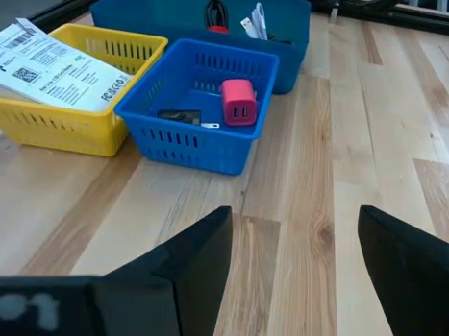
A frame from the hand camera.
Prompt: Judging by the image, how wide do you think the pink charger adapter is?
1: 10.6 cm 2: 3.3 cm 3: 5.9 cm 4: 18.9 cm
Response: 2

Prompt: The length of the pink charger adapter is what?
1: 3.4 cm 2: 4.9 cm
Response: 2

Prompt: Let me check the distance from the white labelled flat box located at (42, 67) to the pink charger adapter located at (240, 101).
1: 16.9 cm 2: 26.5 cm 3: 10.8 cm 4: 6.9 cm
Response: 1

